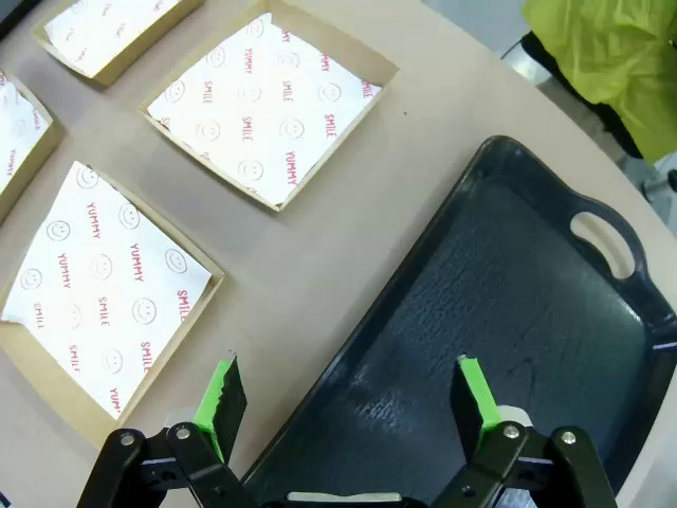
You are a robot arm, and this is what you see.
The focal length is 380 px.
1. What is the depth value of the spot at 306,243 (millimetres)? No need to be exact.
About 258 mm.
2. How much distance separates the camera from the spot at 254,478 (millimetres)? No need to be exact.
Roughly 210 mm from the viewpoint.
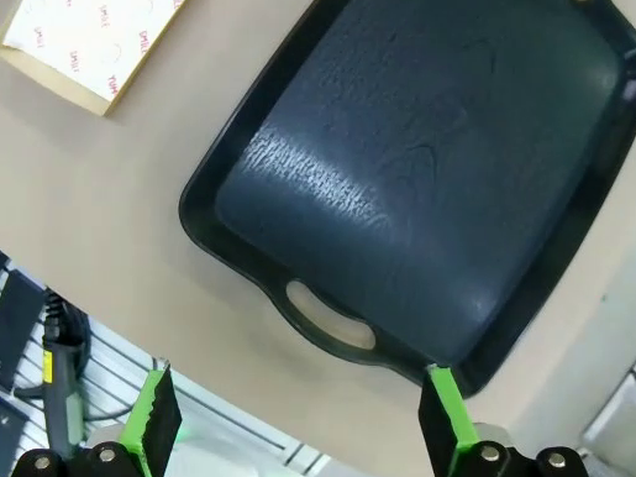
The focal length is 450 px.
3. What is the depth value of the spot at 187,335 (millimetres)? No need to be exact.
About 348 mm.
4. How much distance separates the camera from the spot at 626,449 (millimetres)? No need to be exact.
Roughly 1442 mm from the viewpoint.
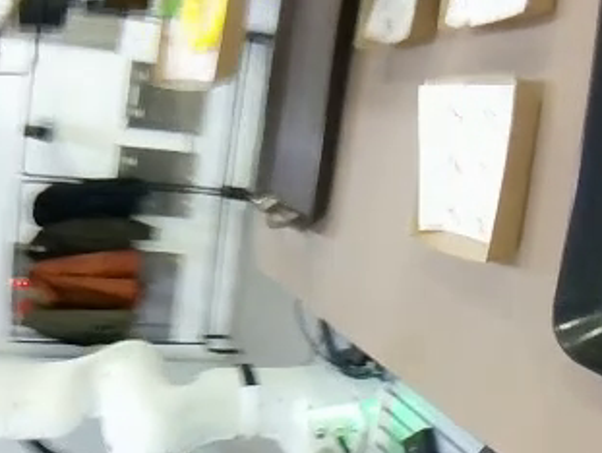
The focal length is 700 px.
5. What is the depth value of the spot at 372,271 (millimetres)? No need to be exact.
About 765 mm.
6. How much distance separates the camera from the spot at 109,173 (millimetres)? No need to be exact.
Roughly 4240 mm from the viewpoint.
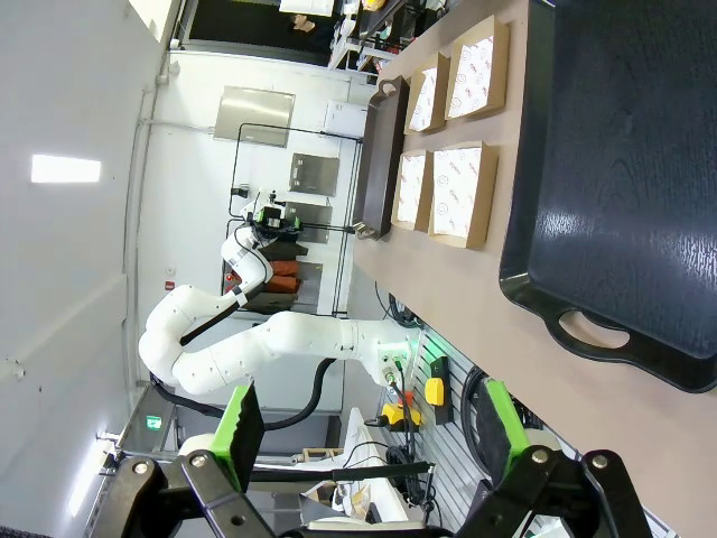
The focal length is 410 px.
7. What is the depth value of the spot at 635,293 (millimetres)? No need to be exact.
About 279 mm.
8. How much distance separates the camera from the spot at 344,371 (millimetres)? No need to be exact.
Roughly 4710 mm from the viewpoint.
